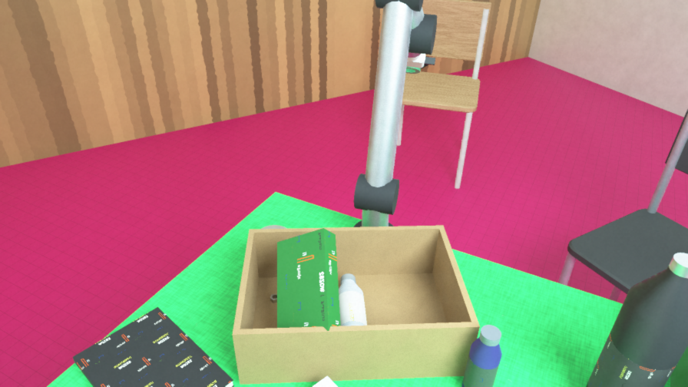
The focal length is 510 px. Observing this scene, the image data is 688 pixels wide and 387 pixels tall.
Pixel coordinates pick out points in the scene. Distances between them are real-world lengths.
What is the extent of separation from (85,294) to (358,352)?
157.0 centimetres

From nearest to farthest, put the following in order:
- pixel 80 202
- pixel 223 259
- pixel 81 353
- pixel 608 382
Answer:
pixel 608 382 < pixel 81 353 < pixel 223 259 < pixel 80 202

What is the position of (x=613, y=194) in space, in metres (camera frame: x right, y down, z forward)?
(1.403, 0.006, 2.645)

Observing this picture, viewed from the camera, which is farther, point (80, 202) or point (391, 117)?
point (80, 202)

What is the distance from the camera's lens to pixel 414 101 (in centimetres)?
246.7

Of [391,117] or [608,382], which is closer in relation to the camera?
[608,382]

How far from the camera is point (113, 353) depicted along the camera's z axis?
86.2cm

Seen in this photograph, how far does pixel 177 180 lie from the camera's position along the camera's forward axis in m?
2.688

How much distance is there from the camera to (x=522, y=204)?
2.554 m

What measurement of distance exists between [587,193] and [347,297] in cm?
214.2

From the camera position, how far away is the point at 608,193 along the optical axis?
265.7 centimetres

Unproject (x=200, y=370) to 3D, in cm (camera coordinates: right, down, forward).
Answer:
(-23.6, 29.1, 83.7)

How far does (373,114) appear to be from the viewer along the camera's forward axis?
1.010 metres

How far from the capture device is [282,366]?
2.674 feet

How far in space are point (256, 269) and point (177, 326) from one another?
0.577ft

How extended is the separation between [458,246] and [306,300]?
156.4 centimetres

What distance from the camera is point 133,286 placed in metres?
2.023

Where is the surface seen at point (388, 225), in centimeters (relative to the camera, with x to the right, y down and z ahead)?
(10.1, 7.2, 114.3)

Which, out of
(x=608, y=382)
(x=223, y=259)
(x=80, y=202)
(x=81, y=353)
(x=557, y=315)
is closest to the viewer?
(x=608, y=382)

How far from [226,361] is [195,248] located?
1.428 meters

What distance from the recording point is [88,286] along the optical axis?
2022 millimetres

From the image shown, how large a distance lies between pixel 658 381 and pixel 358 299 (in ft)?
1.541
